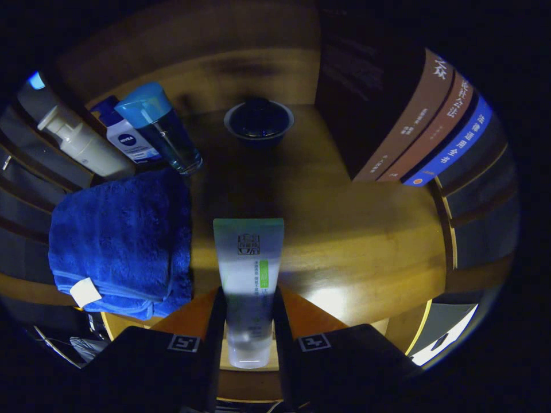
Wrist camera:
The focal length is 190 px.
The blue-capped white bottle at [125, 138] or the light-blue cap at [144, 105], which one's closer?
light-blue cap
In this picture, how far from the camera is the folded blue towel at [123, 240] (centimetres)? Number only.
11.7
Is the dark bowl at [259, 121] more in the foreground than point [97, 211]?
No.
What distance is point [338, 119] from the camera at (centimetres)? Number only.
19.9
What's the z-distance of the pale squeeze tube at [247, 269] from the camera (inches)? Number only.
4.0
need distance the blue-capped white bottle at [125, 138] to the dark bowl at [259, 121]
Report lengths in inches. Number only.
6.2
